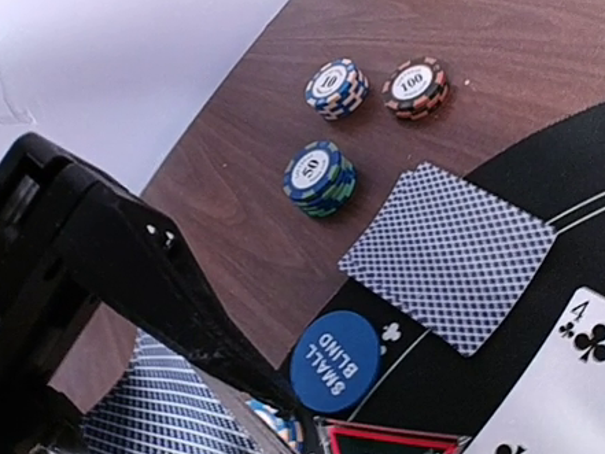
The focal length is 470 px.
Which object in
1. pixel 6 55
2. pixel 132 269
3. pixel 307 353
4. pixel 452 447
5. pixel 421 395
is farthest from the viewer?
pixel 6 55

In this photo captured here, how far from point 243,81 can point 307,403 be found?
313mm

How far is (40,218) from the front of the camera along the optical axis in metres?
0.101

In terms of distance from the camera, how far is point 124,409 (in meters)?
0.137

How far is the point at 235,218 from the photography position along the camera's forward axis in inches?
12.67

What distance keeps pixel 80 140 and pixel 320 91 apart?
289 millimetres

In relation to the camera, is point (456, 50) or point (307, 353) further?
point (456, 50)

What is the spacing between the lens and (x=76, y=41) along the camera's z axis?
0.409 metres

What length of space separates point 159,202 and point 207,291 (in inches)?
11.44

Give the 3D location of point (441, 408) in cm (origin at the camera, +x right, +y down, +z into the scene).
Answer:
(5.5, 7.1, 16.8)

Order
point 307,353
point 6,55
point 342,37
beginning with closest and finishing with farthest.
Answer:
point 307,353
point 342,37
point 6,55

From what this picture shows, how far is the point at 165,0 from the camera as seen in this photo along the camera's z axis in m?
0.436

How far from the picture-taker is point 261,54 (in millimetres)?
427

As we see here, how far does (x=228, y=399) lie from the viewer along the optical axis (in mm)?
109

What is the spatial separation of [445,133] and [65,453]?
9.01 inches

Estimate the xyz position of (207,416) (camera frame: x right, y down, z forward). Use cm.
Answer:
(-2.4, 4.8, 11.1)

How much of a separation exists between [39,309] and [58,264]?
17mm

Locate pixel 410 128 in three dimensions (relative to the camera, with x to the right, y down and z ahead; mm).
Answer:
(61, -56, 255)

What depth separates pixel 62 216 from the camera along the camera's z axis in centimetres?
10.2

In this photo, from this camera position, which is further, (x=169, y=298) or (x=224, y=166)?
(x=224, y=166)

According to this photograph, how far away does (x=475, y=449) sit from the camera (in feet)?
0.496

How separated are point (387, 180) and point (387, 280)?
2.48 inches

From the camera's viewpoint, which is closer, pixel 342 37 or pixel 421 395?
pixel 421 395
